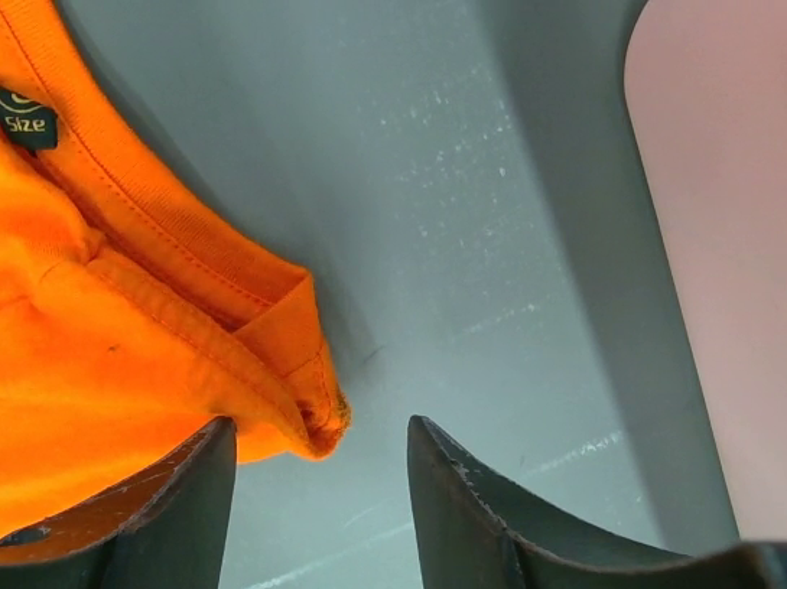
1. Is the orange fabric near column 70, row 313 right of the gripper or left of it?
left
